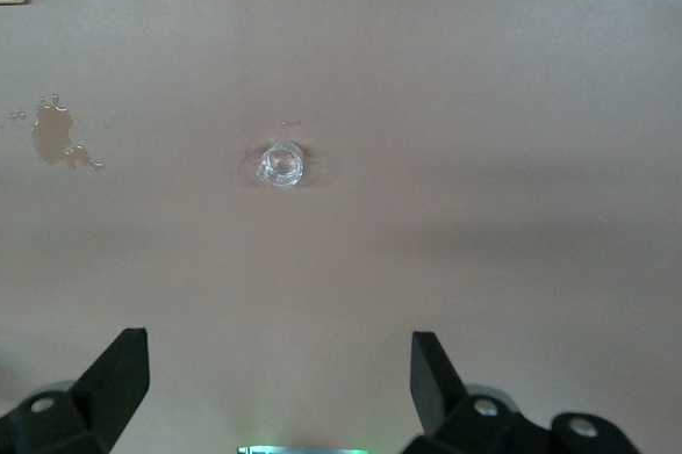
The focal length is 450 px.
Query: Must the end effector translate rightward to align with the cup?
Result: no
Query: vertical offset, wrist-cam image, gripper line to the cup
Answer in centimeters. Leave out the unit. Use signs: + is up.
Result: +2.8
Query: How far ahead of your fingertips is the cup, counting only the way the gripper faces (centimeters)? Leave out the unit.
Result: 40.3
